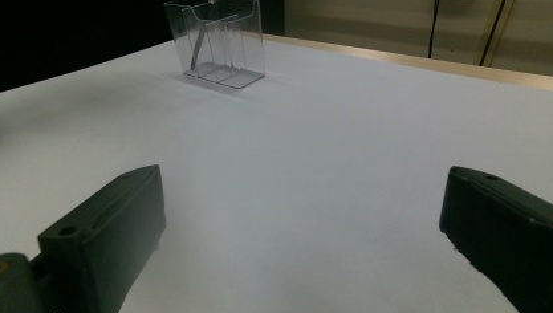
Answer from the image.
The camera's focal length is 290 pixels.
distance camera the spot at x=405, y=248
177 millimeters.
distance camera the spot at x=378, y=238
185 millimeters.
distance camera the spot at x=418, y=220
193 millimeters.
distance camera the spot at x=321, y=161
251 millimeters.
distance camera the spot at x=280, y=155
263 millimeters.
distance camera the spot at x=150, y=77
447 millimeters.
